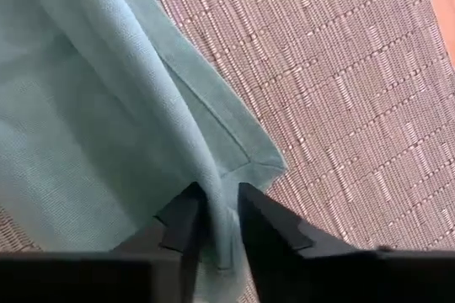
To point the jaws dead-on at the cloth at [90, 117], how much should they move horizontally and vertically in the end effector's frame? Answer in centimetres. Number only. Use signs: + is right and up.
-5.6, 3.0
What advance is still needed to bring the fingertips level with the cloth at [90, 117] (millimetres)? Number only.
13
